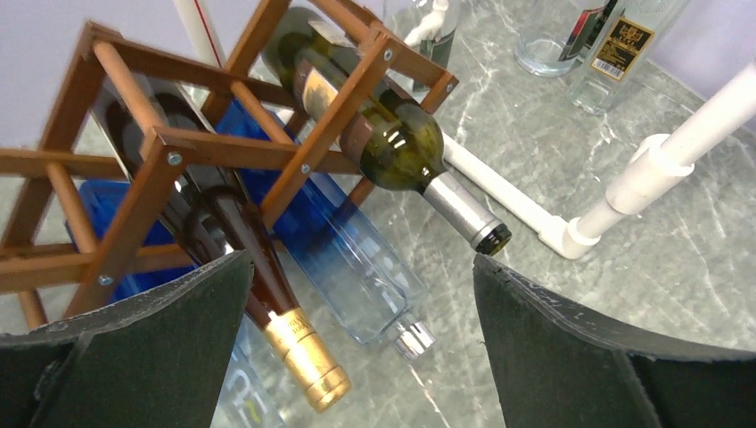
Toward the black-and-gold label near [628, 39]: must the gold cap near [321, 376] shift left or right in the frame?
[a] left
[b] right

[b] right

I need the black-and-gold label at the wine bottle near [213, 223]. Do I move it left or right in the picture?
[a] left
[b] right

[a] left

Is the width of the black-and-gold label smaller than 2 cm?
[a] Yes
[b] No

[b] No

